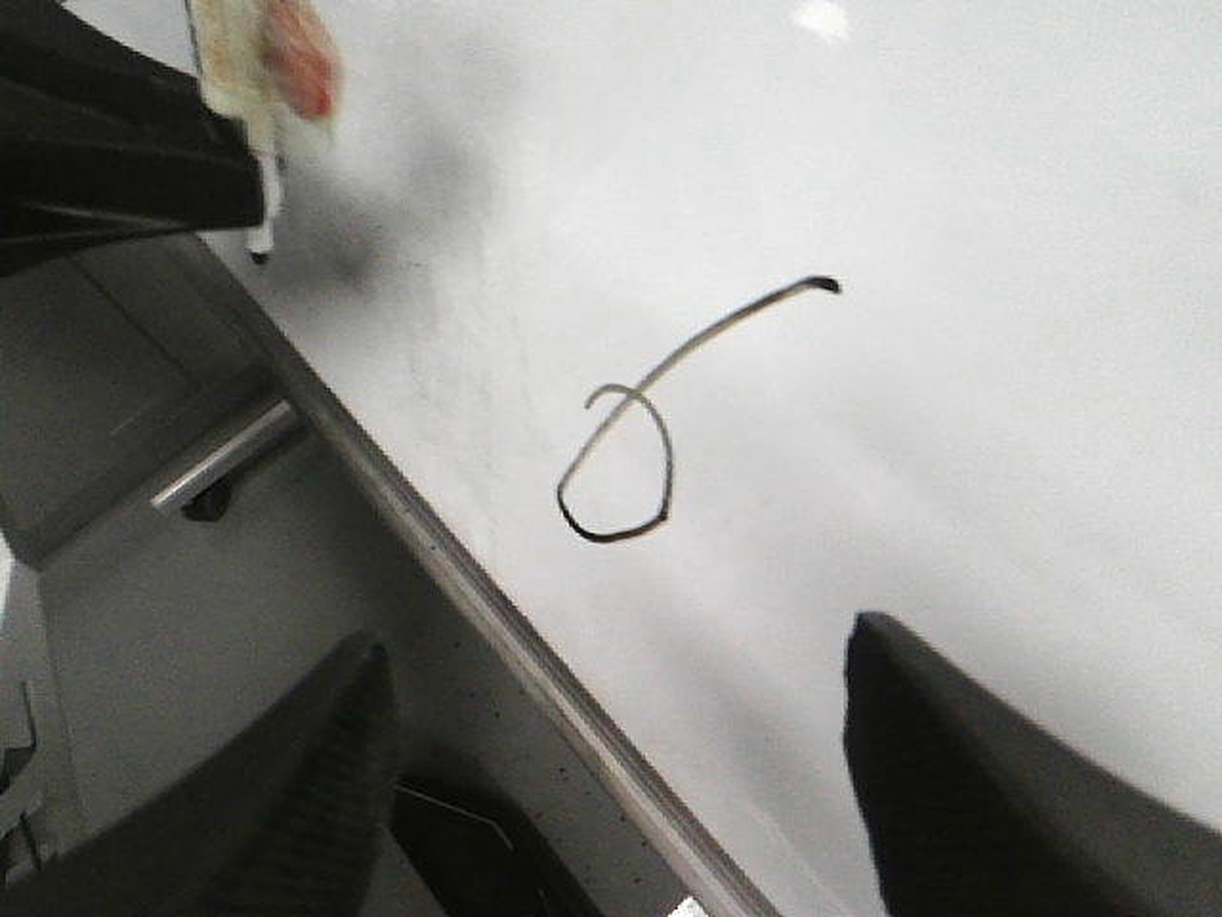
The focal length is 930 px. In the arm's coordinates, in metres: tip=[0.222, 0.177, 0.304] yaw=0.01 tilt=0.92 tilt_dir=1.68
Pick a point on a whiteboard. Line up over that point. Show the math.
Whiteboard: pixel (965, 444)
Spot straight below the gripper: (709, 882)
Error right in the image ≈ 0.068 m
Error up in the image ≈ 0.069 m
Image right, in the arm's axes = (cos(yaw), sin(yaw)) = (cos(0.01), sin(0.01)) = (1.000, 0.010)
Image up, in the arm's axes = (-sin(yaw), cos(yaw)) = (-0.010, 1.000)
Move = error right · image right + error up · image up = 0.068 · (1.000, 0.010) + 0.069 · (-0.010, 1.000) = (0.067, 0.070) m
Goal = tip + move = (0.222, 0.177) + (0.067, 0.070) = (0.289, 0.247) m
Distance to move = √(0.067² + 0.070²) = 0.097 m
Lined up before moving (within 0.02 m)? 0.097 ≥ 0.02, so no
